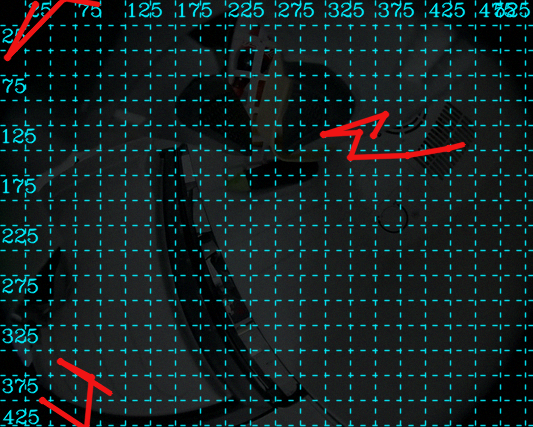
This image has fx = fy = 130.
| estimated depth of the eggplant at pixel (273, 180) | 178 millimetres |
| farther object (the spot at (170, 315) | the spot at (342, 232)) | The spot at (342, 232) |
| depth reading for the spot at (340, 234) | 167 millimetres |
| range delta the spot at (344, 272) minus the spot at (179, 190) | -33 millimetres |
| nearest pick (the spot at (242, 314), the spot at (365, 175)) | The spot at (242, 314) |
